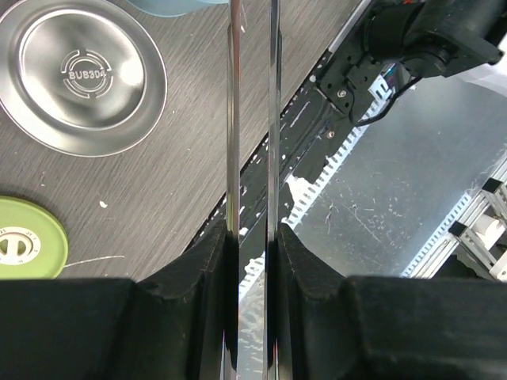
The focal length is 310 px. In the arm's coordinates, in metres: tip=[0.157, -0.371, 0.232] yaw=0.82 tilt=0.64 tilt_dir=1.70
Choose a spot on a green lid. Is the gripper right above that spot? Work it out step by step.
Green lid: at (34, 243)
Going straight down, the gripper lands at: (163, 134)
Offset right in the picture ≈ -0.137 m
Offset up in the picture ≈ -0.094 m
Picture right, in the arm's axes = (cos(yaw), sin(yaw)) = (cos(0.82), sin(0.82)) = (0.682, 0.731)
Picture up, in the arm's axes = (-sin(yaw), cos(yaw)) = (-0.731, 0.682)
Move = offset right × picture right + offset up × picture up = -0.137 × (0.682, 0.731) + (-0.094) × (-0.731, 0.682) = (-0.025, -0.164) m
Goal = tip + move = (0.157, -0.371) + (-0.025, -0.164) = (0.132, -0.535) m
Length of the move = √((-0.025)² + (-0.164)²) = 0.166 m
Lined up (within 0.02 m)? 0.166 ≥ 0.02, so no
